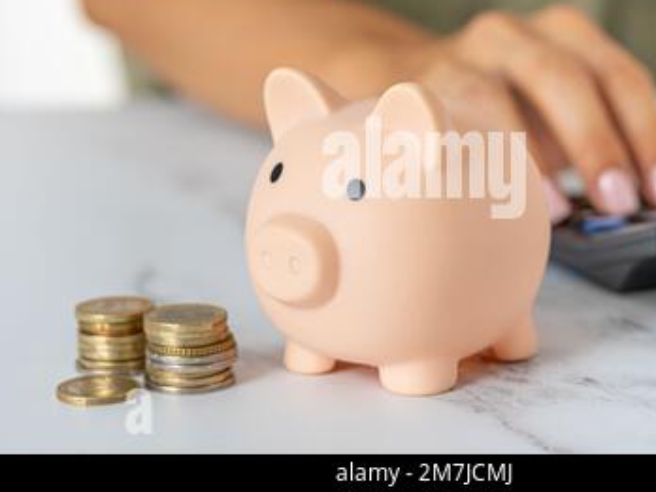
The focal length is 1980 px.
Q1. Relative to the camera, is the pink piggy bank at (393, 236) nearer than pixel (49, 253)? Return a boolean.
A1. True

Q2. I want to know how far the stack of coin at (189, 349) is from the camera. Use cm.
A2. 52.9 centimetres.

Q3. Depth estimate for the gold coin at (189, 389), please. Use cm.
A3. 53.0 centimetres.

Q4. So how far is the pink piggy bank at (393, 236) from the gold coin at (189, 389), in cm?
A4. 7.1 centimetres.

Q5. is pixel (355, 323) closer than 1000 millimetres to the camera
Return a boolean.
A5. True

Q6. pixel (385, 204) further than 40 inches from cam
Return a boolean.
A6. False

